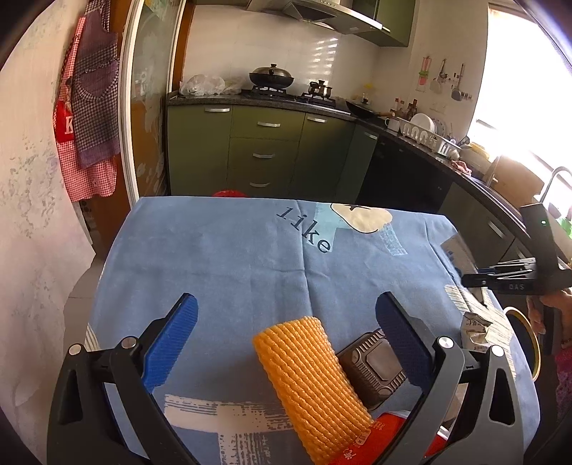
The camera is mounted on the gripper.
Input: Tell me whether point [300, 219] is closer to the camera than point [174, 174]. Reply YES or NO.
Output: YES
Input: How much distance separates the camera from point [291, 309]?
Output: ~0.212 meters
Input: Next: depth of point [317, 71] minus depth of point [185, 89].
Output: ~0.381 meters
Input: Tell me how much more distant point [427, 135] is than point [131, 317].
Output: ~0.884 meters
